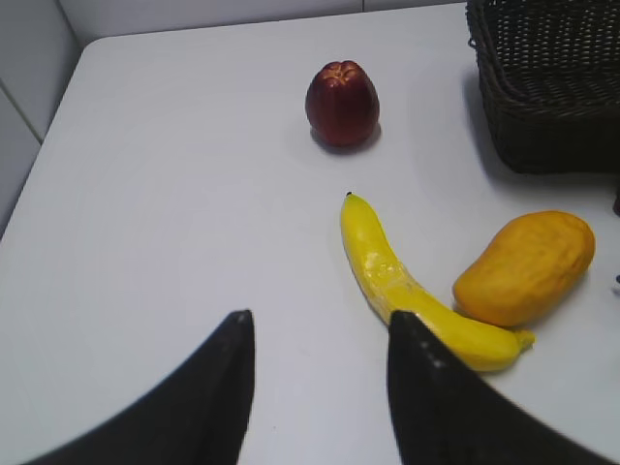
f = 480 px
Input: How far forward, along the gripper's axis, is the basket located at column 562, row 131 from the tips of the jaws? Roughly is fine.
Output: ~0.31 meters
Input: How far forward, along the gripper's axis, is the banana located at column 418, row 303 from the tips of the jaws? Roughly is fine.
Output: ~0.21 meters
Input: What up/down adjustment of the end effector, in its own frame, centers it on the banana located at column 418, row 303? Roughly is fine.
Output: 0.11 meters down
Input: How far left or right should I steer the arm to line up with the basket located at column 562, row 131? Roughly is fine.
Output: 0.21 meters right
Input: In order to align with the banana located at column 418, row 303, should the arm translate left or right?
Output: right
